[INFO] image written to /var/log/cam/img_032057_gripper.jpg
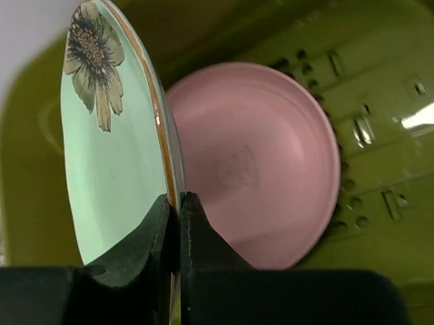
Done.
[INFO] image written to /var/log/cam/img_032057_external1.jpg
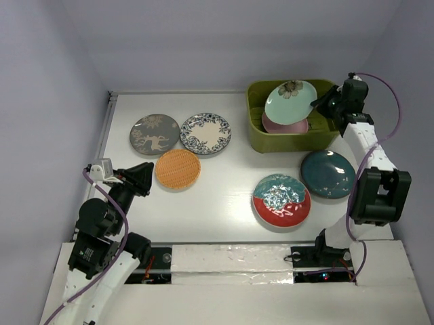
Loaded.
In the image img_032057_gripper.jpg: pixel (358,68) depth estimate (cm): 29.8
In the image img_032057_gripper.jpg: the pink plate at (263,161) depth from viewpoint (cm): 31.7
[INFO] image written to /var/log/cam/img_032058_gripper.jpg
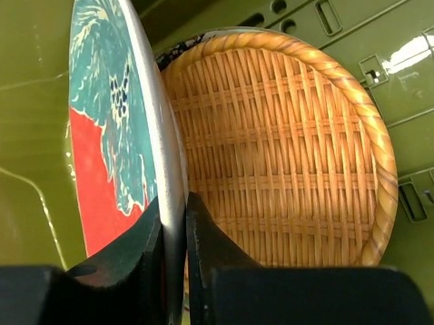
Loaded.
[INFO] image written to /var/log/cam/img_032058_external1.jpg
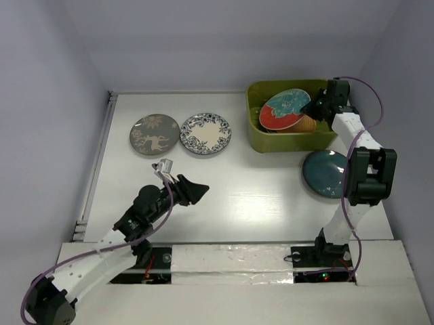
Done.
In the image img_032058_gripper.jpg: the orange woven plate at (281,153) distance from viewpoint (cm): 22.1
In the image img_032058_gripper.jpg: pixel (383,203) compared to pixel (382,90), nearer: pixel (383,203)
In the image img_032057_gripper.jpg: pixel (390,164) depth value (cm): 28.1
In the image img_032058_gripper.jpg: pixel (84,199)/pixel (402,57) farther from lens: pixel (84,199)
